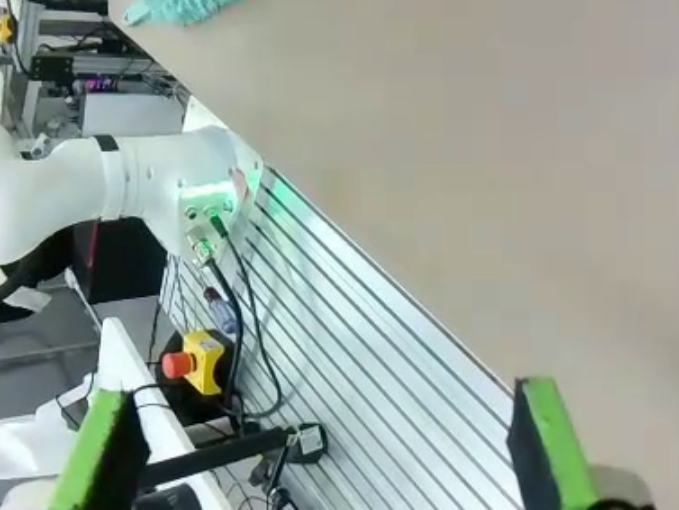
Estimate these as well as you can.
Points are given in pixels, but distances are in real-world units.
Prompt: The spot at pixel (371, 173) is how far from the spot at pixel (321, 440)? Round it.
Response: about 44 cm

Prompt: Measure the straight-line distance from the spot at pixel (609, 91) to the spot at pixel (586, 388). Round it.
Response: about 17 cm

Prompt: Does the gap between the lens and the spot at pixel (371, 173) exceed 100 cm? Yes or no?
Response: no

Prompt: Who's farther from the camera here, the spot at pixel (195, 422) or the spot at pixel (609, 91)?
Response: the spot at pixel (195, 422)

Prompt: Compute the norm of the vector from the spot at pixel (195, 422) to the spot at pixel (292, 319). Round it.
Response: about 31 cm

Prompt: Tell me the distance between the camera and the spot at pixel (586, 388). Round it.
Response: about 37 cm

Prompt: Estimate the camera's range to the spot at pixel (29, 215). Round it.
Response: about 71 cm

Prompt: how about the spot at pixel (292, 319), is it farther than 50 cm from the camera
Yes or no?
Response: yes

